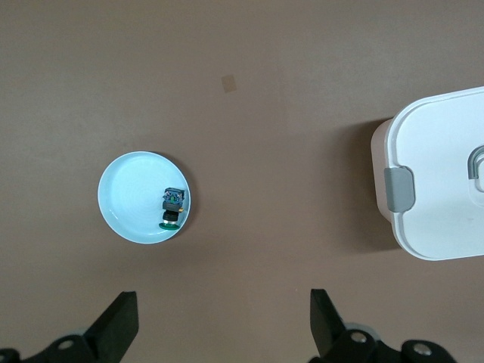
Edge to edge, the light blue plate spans 18.6 cm.
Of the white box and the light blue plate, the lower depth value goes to the white box.
